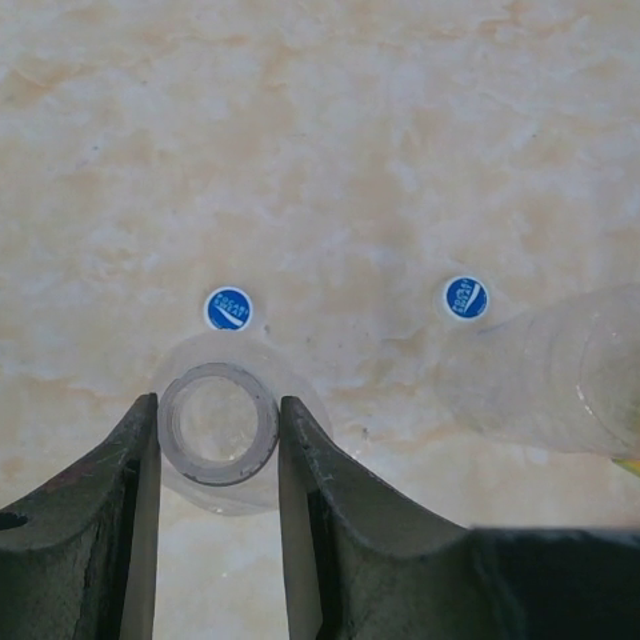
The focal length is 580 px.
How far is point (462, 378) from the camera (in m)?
0.35
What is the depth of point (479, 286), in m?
0.34
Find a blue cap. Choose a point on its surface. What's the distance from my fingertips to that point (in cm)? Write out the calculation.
Where the fingertips would meet: at (223, 403), depth ≈ 14.9 cm
Blue cap: at (228, 310), depth ≈ 33.7 cm
Ahead = object depth − fingertip depth = 33.7 − 14.9 = 18.8 cm
Right of the fingertips ≈ -0.2 cm
Down from the fingertips ≈ -2.9 cm
Total distance = √(ahead² + right² + down²) = √(18.8² + (-0.2)² + (-2.9)²) = 19.0 cm
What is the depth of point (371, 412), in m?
0.34
